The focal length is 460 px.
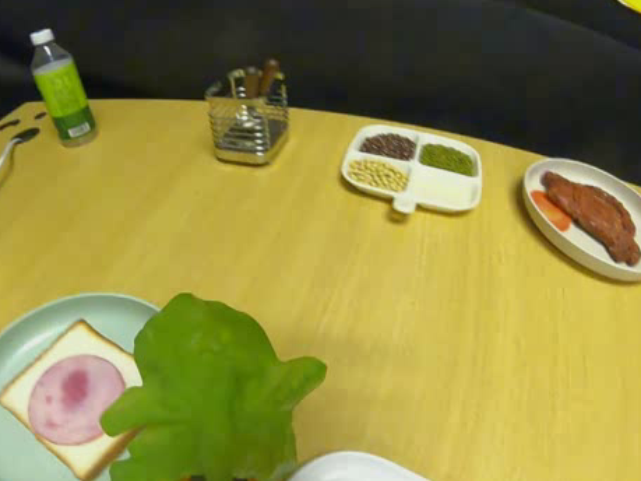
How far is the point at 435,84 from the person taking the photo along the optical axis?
623 mm

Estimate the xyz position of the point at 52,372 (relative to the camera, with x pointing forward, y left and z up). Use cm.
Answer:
(27.6, 19.2, -10.6)

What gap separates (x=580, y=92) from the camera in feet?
1.836

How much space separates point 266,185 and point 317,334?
0.232 m

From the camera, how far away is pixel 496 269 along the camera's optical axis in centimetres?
41.2

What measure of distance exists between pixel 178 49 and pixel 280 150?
300 millimetres

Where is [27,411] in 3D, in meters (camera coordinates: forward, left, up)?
(0.253, 0.205, -0.135)

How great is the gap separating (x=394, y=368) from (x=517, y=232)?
227 mm

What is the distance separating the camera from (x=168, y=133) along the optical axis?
2.049 ft

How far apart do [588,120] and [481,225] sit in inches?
13.47

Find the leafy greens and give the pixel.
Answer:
(215, 392)

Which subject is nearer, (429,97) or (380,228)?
(380,228)

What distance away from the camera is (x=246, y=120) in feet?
1.684

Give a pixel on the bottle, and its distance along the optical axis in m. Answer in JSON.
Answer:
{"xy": [62, 85], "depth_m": 0.532}

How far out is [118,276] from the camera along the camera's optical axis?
1.343 feet

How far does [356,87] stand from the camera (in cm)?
65.7

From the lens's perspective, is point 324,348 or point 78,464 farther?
point 324,348

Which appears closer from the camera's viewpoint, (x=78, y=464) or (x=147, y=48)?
(x=78, y=464)

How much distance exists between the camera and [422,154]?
53.1 centimetres
